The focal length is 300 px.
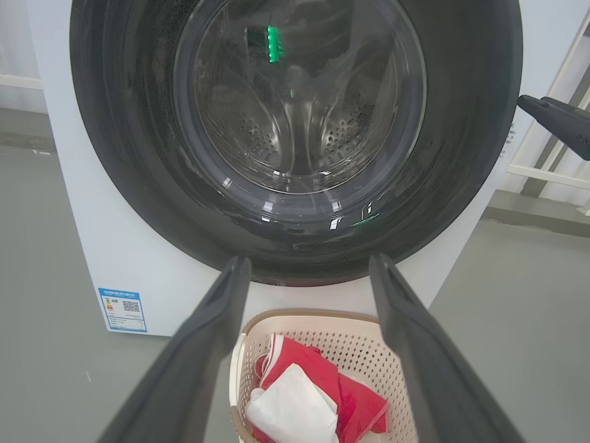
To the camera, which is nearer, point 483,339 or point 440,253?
point 440,253

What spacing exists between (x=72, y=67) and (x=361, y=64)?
1.059ft

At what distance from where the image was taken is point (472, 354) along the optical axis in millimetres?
697

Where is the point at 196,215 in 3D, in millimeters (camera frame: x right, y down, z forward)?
(-133, -8, 419)

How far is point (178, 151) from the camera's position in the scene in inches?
15.65

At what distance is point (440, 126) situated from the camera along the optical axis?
362mm

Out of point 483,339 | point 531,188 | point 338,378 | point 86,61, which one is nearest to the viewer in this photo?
point 86,61

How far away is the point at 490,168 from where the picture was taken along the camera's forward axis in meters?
0.37

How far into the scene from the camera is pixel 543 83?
1.168ft

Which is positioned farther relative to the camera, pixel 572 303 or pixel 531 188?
pixel 531 188

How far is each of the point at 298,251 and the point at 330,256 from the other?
0.05 m

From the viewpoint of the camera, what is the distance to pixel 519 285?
3.203 feet

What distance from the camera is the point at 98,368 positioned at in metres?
0.55

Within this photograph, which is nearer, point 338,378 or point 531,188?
point 338,378

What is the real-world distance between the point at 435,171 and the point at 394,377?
369 millimetres

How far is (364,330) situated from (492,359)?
1.335 feet

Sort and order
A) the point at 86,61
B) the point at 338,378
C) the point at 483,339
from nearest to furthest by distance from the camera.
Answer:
1. the point at 86,61
2. the point at 338,378
3. the point at 483,339

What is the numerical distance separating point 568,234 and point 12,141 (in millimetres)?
2597

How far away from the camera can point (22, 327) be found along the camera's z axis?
59.6 cm

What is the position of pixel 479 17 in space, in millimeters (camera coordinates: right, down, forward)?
(189, -209, 294)

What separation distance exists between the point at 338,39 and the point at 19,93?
1.63 m

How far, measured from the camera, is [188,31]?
34.5cm

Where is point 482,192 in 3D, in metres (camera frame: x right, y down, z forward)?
(0.286, -0.044, 0.433)
